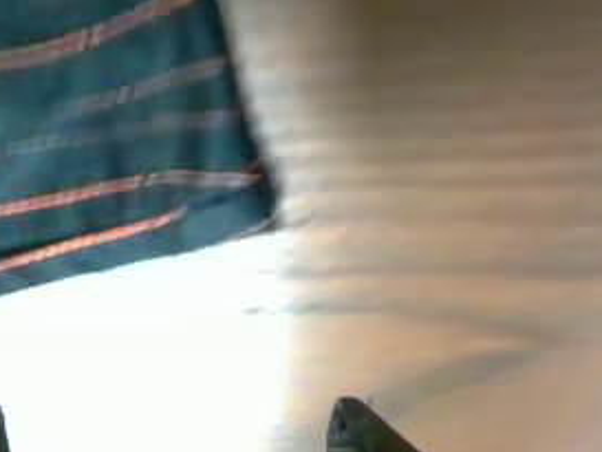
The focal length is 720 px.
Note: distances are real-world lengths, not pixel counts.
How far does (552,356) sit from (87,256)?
0.325ft

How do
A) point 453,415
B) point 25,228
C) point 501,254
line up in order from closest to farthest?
point 25,228, point 501,254, point 453,415

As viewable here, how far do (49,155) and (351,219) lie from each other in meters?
0.056

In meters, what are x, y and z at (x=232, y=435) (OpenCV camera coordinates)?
(-0.015, 0.046, 0.159)

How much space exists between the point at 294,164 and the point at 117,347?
0.170ft

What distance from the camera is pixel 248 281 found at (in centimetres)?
13.8

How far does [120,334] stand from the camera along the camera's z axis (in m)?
0.139

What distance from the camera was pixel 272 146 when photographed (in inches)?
4.89

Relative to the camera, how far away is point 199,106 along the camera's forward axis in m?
0.118

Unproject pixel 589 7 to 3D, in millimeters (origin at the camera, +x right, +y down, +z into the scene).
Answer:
(45, -35, 122)

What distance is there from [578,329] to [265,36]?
92 millimetres

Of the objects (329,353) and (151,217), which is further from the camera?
(329,353)

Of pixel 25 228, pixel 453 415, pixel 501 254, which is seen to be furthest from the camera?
pixel 453 415

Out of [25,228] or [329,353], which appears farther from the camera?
[329,353]

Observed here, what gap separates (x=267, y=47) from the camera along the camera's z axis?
115mm

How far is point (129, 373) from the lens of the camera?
0.145 metres

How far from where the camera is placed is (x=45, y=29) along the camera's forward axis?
0.106 m

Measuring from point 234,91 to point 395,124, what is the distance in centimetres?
2.8

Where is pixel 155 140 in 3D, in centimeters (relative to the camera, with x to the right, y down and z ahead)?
(-2.5, -1.5, 11.9)

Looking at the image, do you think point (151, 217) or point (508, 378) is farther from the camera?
point (508, 378)

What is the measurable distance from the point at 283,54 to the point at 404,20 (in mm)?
20

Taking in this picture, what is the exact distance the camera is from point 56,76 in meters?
0.110

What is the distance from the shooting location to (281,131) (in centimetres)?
12.3
